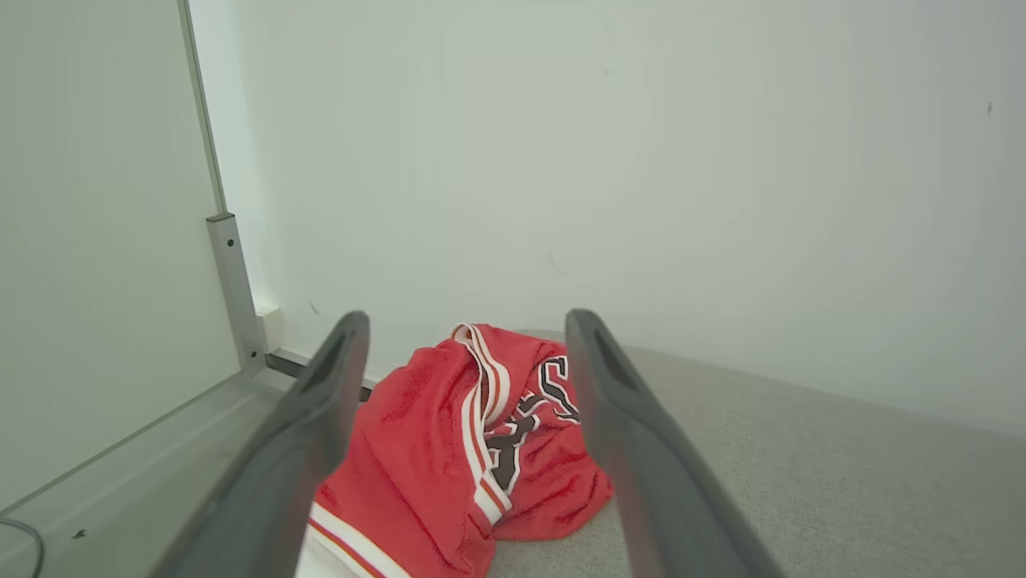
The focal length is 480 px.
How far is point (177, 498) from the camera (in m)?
0.73
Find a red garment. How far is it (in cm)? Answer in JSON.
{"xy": [469, 472], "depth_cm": 27.8}
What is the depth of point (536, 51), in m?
0.58
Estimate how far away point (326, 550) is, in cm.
26.4
